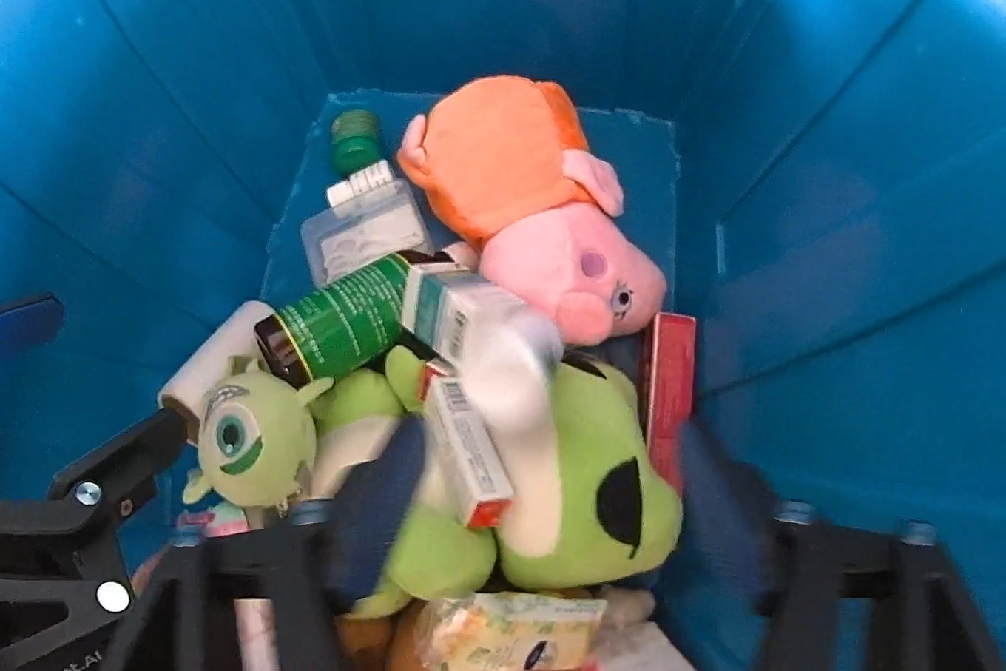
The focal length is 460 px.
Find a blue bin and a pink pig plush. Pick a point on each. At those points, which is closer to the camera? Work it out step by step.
Blue bin: pixel (876, 140), depth: about 13.0 cm
Pink pig plush: pixel (501, 160), depth: about 24.3 cm
Compare the depths: 13.0 < 24.3
Closer to the camera: blue bin
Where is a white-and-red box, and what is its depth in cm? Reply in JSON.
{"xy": [670, 341], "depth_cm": 26.5}
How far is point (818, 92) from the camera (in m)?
0.164
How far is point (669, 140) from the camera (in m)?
0.344
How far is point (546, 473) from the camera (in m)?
0.173
